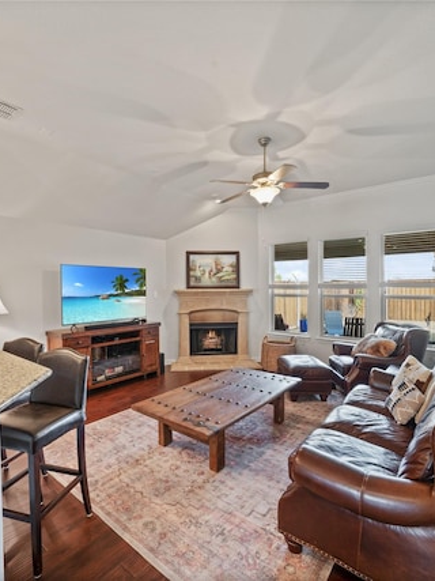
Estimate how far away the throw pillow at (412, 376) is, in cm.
248.9
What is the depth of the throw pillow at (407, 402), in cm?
234.4
